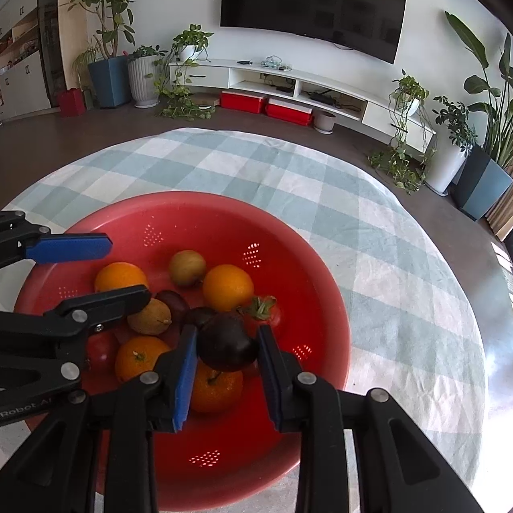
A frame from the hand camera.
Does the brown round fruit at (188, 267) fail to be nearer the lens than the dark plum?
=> yes
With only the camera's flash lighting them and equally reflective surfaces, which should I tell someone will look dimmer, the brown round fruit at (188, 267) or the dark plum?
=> the brown round fruit
